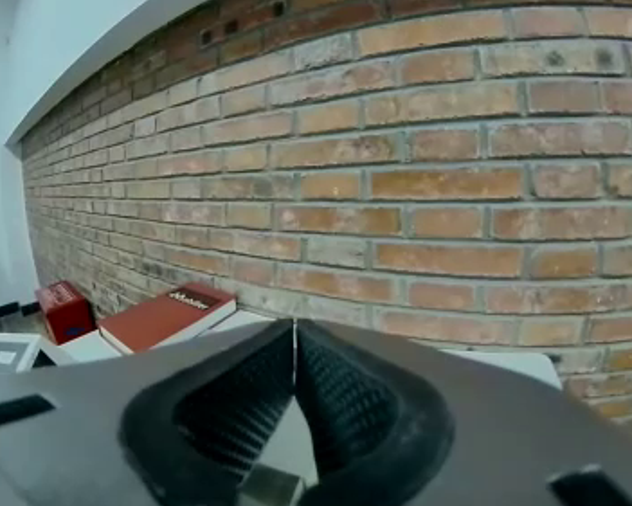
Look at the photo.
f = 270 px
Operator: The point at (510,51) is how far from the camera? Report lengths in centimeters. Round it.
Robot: 27 cm
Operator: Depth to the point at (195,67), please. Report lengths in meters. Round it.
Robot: 0.48 m
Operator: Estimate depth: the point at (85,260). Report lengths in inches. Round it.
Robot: 38 in
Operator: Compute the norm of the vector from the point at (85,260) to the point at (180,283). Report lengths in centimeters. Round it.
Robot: 70 cm
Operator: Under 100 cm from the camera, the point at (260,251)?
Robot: Yes
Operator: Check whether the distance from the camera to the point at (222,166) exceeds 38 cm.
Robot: Yes
